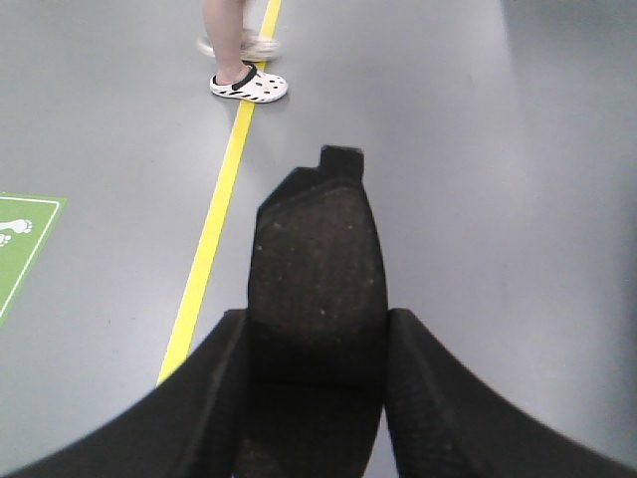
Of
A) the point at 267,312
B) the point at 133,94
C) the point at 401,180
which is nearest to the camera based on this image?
the point at 267,312

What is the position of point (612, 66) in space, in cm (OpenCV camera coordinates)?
(110.4, -58.2, 184.8)

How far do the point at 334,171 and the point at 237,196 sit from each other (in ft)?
4.53

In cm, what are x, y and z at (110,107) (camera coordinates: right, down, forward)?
(-72.7, -40.3, 173.3)

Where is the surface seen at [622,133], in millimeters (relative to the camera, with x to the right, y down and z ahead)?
(1008, -290, 1633)

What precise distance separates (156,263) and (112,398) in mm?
366

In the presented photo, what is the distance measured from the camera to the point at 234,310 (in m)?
0.13

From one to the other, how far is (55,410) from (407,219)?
1.02m

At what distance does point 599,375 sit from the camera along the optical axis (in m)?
1.16

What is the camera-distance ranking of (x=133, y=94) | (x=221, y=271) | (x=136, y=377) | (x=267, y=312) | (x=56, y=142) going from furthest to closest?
(x=133, y=94) > (x=56, y=142) > (x=221, y=271) > (x=136, y=377) > (x=267, y=312)

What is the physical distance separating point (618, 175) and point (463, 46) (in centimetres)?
76.9

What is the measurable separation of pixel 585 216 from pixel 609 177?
189 mm

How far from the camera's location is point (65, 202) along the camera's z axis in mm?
1488

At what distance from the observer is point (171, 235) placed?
4.631 feet

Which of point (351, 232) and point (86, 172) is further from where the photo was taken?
point (86, 172)

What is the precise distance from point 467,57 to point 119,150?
1.31 meters

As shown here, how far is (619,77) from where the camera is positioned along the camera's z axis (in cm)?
180.7

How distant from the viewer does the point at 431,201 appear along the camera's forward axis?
1.48 meters

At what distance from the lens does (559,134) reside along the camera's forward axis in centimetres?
163.6

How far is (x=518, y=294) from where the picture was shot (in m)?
1.29

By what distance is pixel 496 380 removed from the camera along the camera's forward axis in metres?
1.16

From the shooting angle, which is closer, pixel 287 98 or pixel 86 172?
pixel 86 172

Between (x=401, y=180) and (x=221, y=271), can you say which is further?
(x=401, y=180)
